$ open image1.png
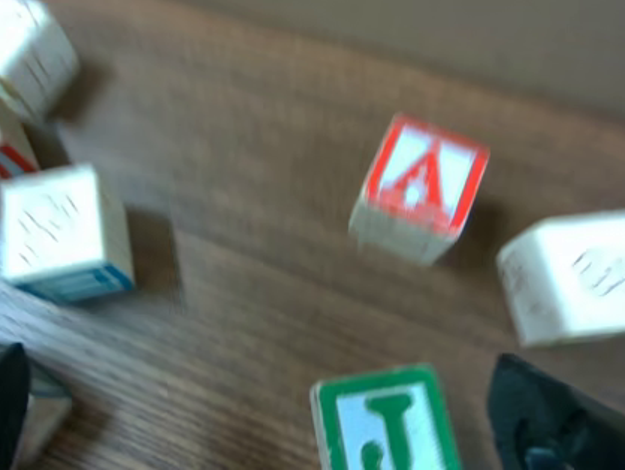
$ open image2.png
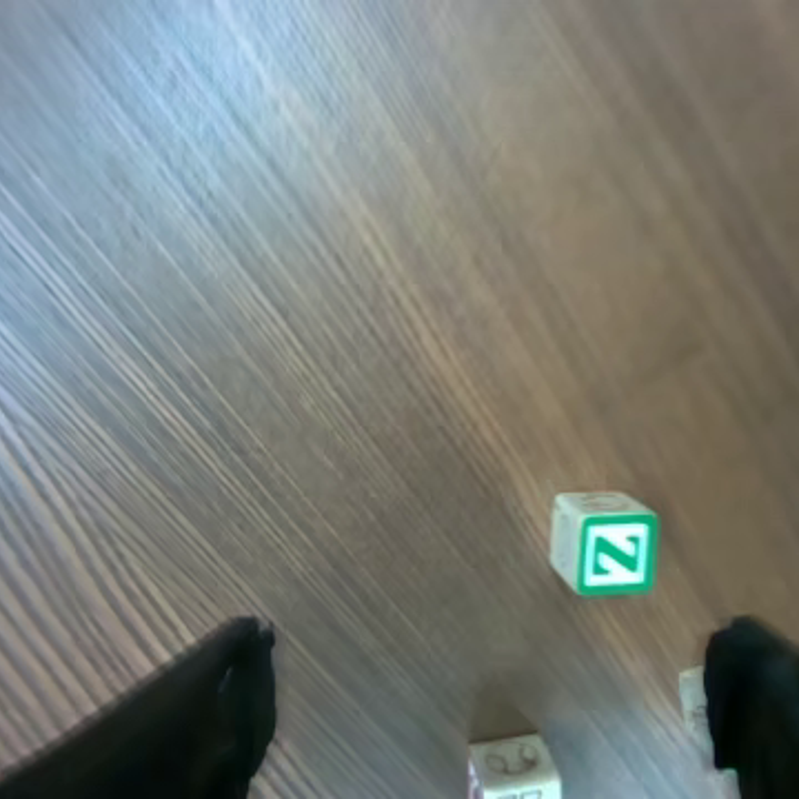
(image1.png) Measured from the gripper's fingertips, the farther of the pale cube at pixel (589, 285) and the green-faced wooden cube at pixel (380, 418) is the pale cube.
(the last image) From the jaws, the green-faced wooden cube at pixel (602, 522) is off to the right as seen in the photo.
